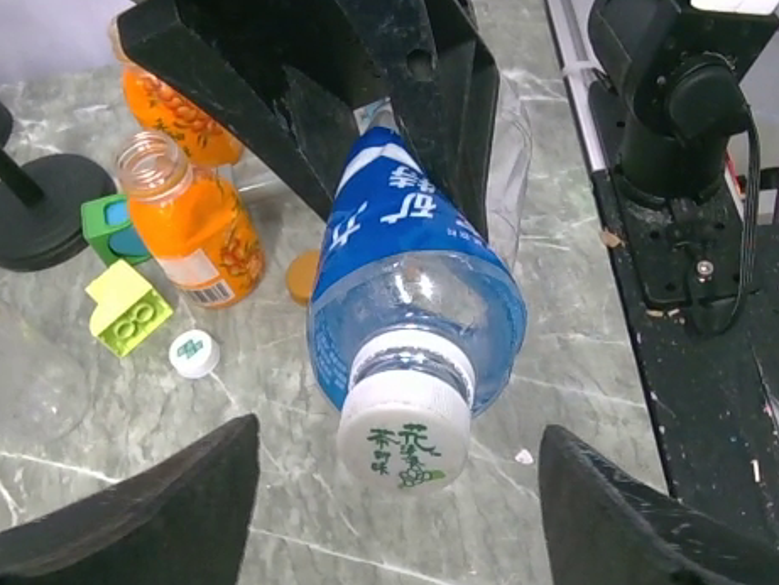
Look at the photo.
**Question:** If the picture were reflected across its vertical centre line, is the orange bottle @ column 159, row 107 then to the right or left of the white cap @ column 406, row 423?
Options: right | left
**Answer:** right

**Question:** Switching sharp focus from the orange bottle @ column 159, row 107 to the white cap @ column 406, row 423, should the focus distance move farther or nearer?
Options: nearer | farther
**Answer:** nearer

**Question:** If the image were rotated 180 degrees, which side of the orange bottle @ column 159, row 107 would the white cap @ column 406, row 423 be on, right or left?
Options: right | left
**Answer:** left

